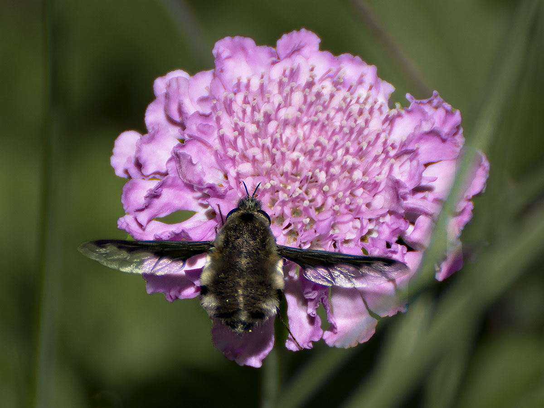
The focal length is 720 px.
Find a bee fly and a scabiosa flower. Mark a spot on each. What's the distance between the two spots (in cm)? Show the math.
Bee fly: pixel (242, 265), depth ≈ 6.7 cm
Scabiosa flower: pixel (299, 176), depth ≈ 7.7 cm
Difference across the image ≈ 1.0 cm
Depth difference = 7.7 − 6.7 = 1.0 cm
Total distance = √(difference across the image² + depth difference²) = √(1.0² + 1.0²) = 1.4 cm
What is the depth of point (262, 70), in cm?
8.3
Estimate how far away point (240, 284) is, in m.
0.07
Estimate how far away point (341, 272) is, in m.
0.07
